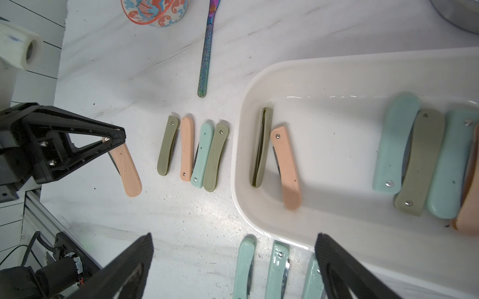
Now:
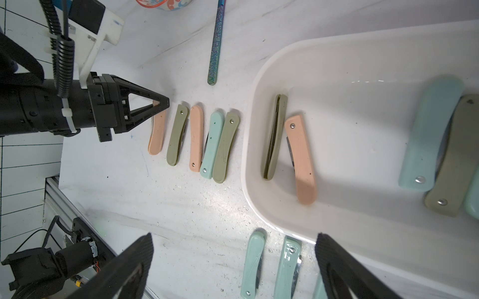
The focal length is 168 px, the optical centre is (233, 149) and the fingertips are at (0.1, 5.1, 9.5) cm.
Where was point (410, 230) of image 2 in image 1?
[384, 229]
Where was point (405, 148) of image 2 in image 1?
[376, 155]
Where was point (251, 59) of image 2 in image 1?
[239, 73]
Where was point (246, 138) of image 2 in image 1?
[234, 148]
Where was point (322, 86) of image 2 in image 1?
[303, 100]
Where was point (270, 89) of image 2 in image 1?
[256, 102]
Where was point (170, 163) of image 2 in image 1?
[160, 173]
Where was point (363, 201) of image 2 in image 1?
[343, 205]
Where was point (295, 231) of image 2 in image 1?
[283, 236]
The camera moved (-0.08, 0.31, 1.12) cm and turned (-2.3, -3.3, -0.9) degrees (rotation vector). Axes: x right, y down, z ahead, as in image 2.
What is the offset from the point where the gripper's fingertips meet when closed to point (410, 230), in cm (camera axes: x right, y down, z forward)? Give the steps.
Match in image 1: (384, 229)
Lens distortion: small
Corrected for the turn = (384, 229) rotated by (2.3, 3.3, 0.9) degrees = (398, 228)
Parallax in x = 398 − 410 = -12 px
Pixels from centre = 398 − 233 = 165 px
Depth = (focal length × move right − pixels from centre × move ahead) ÷ parallax = (168 × (-0.08) − 165 × 1.12) ÷ (-12) = (-13.44 − 184.8) ÷ (-12) = -198.24 ÷ (-12) = 16.5 cm
Right of the camera ≈ 17.5 cm
Down from the camera ≈ 7.4 cm
Offset = (right, down, depth) − fingertips = (17.5, 7.4, 16.5) − (0.1, 5.1, 9.5) = (17.4, 2.3, 7.0) cm
Is that point where the fingertips would close? no
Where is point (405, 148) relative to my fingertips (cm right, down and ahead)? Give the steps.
Match in image 1: (376, 155)
Lens distortion: small
Corrected for the turn = (376, 155) rotated by (2.3, 3.3, 0.9) degrees = (393, 151)
Parallax in x = 393 − 405 = -12 px
Pixels from centre = 393 − 233 = 160 px
Depth = (focal length × move right − pixels from centre × move ahead) ÷ parallax = (168 × (-0.08) − 160 × 1.12) ÷ (-12) = (-13.44 − 179.2) ÷ (-12) = -192.64 ÷ (-12) = 16.1 cm
Right of the camera = (x − centre x) × depth ÷ focal length = (405 − 233) × 16.1 ÷ 168 = 16.5 cm
Down from the camera = (y − centre y) × depth ÷ focal length = (148 − 149) × 16.1 ÷ 168 = -0.1 cm
Offset = (right, down, depth) − fingertips = (16.5, -0.1, 16.1) − (0.1, 5.1, 9.5) = (16.4, -5.2, 6.6) cm
Is that point where the fingertips would close? no
